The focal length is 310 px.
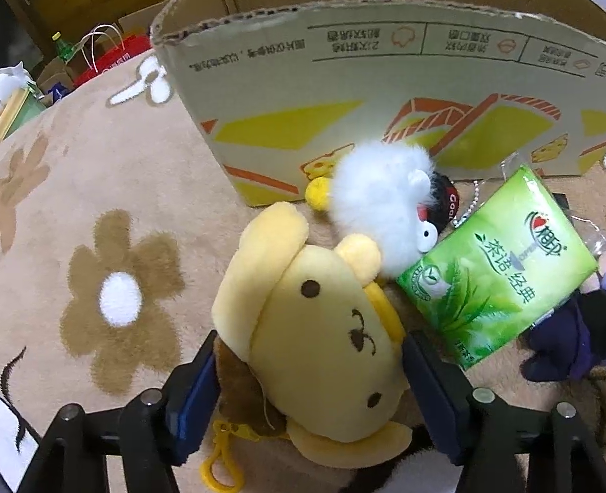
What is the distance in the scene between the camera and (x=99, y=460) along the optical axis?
0.06m

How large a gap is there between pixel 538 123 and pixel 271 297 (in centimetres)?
14.6

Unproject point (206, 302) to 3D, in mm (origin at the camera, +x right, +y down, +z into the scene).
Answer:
(-50, 29, 152)

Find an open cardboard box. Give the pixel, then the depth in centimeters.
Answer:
[396, 80], 9.1 centimeters

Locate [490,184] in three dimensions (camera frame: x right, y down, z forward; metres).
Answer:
(0.112, -0.038, 0.156)

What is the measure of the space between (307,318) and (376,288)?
0.116ft

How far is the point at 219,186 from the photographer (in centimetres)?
17.6

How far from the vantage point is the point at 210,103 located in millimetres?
95

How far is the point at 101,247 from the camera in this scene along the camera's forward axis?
176 mm

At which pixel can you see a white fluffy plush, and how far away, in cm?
(381, 200), 11.5 cm

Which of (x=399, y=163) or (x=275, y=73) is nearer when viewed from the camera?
(x=275, y=73)

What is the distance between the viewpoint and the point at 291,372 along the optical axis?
97 mm

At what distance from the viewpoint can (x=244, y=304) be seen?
9.8 cm

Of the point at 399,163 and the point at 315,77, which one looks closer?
the point at 315,77

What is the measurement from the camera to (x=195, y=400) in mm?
75

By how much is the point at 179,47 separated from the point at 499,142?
14.3cm

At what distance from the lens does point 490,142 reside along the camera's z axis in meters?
0.12

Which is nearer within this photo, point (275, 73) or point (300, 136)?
point (275, 73)

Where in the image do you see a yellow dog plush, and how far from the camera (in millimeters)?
(321, 329), 98 millimeters

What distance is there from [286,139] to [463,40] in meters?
0.08

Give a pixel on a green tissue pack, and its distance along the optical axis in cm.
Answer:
[494,274], 9.9 cm
